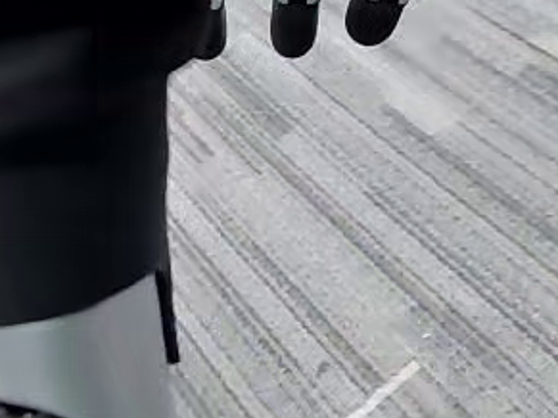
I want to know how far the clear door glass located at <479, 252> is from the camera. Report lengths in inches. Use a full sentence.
This photo doesn't show any clear door glass.
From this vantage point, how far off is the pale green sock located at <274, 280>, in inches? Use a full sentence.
I can't find the pale green sock in this picture.
Where in the image can you see the floor?
<528, 280>
